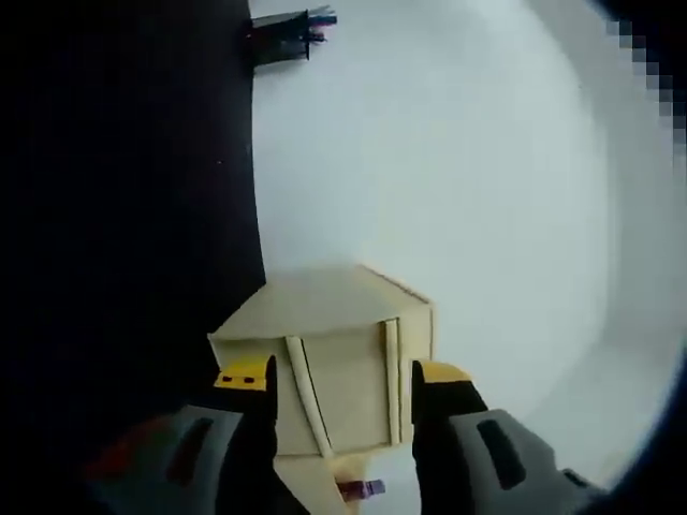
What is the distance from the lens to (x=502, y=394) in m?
0.389

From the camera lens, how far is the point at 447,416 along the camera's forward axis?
5.9cm

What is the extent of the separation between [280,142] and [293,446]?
1.127 ft

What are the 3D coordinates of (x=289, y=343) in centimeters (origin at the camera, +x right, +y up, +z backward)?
(-3.3, -4.8, -11.9)

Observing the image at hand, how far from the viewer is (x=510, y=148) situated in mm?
320

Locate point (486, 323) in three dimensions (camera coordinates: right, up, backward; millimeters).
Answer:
(254, -118, -346)

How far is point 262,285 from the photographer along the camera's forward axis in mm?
269

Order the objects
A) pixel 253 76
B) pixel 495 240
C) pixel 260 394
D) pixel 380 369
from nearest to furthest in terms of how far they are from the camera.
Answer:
pixel 260 394 → pixel 380 369 → pixel 253 76 → pixel 495 240

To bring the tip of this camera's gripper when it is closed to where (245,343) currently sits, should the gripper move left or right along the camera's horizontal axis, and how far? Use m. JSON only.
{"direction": "left", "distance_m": 0.058}

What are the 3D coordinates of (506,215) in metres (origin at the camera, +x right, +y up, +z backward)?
(0.285, 0.078, -0.330)

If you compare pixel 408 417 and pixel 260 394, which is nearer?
pixel 260 394

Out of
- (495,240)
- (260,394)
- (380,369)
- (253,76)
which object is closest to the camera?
(260,394)

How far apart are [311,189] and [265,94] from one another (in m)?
0.175

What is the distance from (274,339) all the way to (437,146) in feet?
1.106

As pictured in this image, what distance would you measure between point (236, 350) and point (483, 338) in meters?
0.406

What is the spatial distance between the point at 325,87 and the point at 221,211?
24.9 centimetres

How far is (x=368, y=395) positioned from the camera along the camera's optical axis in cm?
13.3

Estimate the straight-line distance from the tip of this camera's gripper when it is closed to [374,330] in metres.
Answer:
0.020

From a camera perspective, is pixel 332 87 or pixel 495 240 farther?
pixel 495 240

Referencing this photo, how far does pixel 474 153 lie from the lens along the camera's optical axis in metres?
0.310

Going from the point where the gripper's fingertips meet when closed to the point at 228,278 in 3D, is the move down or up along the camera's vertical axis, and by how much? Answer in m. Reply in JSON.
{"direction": "up", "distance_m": 0.034}

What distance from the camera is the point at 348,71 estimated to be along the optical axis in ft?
0.880

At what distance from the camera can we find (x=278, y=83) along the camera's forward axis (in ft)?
0.847

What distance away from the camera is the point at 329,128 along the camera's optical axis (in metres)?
0.278

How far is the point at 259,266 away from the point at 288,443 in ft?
0.692

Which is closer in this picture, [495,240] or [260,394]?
[260,394]

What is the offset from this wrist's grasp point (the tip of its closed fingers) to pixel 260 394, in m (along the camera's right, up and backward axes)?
(-0.032, -0.003, 0.051)
